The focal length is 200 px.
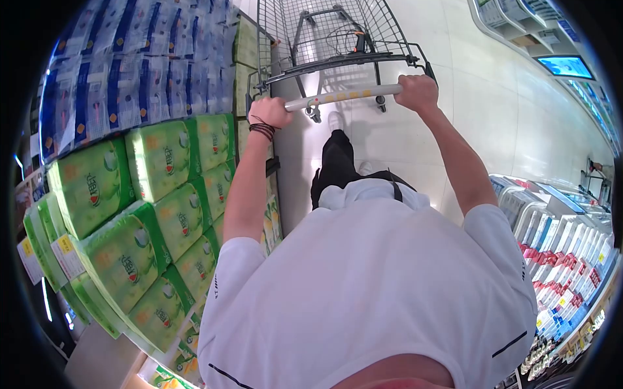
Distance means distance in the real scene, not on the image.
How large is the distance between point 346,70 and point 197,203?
4.029 ft

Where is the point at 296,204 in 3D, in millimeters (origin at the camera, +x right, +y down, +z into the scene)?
(-131, 81, 1717)

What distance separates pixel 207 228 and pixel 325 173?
0.508m

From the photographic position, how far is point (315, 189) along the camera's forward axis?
674 mm

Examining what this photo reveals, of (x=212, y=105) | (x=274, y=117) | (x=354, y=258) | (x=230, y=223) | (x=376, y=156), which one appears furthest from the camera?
(x=376, y=156)

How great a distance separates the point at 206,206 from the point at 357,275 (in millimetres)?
650

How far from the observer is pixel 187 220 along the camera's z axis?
0.576 metres

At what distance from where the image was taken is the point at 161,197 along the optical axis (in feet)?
1.519

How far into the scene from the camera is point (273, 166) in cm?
146.8

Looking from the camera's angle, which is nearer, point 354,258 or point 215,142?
point 354,258

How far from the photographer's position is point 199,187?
64.5 cm

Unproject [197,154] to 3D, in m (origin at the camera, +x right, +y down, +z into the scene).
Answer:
(-0.403, -0.143, 0.621)

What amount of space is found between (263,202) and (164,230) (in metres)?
0.346

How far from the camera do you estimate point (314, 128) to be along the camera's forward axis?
4.582ft

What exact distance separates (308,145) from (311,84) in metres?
0.459

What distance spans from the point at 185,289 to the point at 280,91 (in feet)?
4.088

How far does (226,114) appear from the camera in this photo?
2.483ft

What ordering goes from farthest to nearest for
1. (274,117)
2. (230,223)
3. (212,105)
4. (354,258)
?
(212,105)
(274,117)
(230,223)
(354,258)

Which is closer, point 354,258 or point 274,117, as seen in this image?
point 354,258

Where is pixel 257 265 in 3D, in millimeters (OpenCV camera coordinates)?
(-85, 109, 292)

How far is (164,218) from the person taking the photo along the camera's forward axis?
0.467 metres

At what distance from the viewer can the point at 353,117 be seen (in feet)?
4.301
